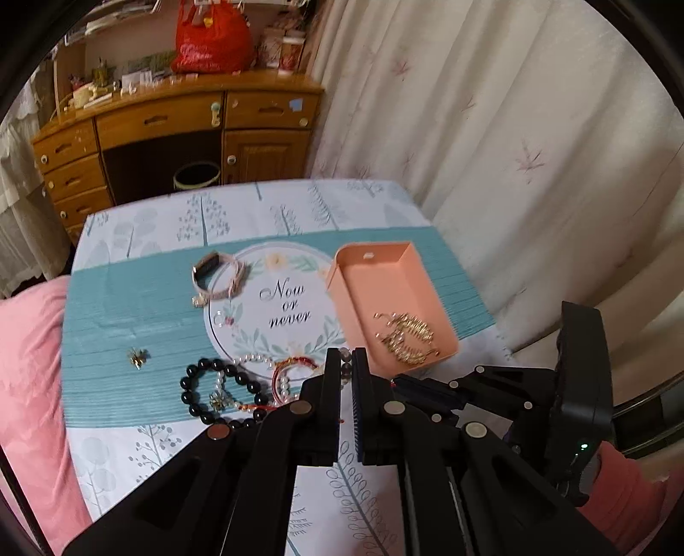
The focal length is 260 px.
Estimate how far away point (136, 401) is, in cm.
20.5
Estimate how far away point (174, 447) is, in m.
0.196
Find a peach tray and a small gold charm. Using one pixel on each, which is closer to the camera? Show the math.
Peach tray: at (371, 279), depth ≈ 38.3 cm
Small gold charm: at (136, 356), depth ≈ 22.8 cm
Depths: 22.8 < 38.3
Closer: small gold charm
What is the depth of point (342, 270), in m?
0.376
